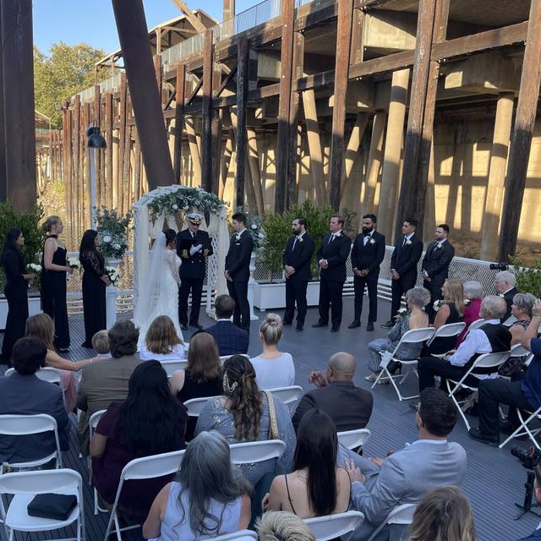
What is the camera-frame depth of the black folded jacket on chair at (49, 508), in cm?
285.2
